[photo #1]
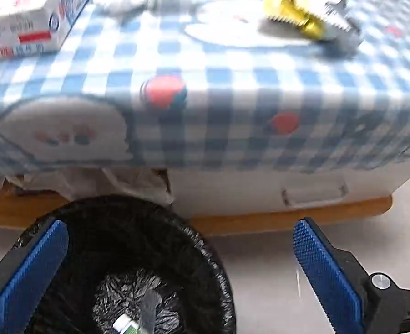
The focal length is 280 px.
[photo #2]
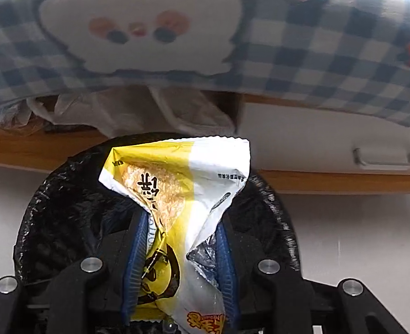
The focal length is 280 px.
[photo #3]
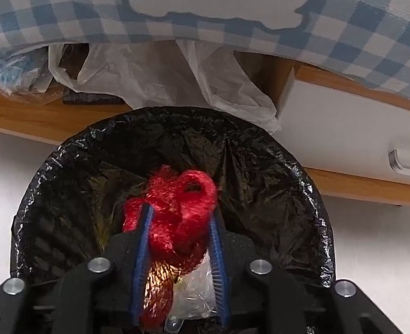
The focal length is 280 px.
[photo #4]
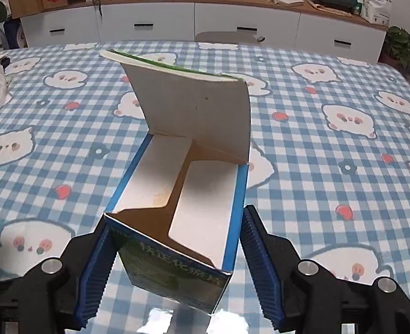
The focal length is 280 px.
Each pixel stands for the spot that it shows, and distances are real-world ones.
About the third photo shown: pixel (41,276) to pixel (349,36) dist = 298 millimetres
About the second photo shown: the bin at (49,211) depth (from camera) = 263 millimetres
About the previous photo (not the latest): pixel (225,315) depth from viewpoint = 63 millimetres
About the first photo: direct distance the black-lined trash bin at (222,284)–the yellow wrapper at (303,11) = 272 millimetres
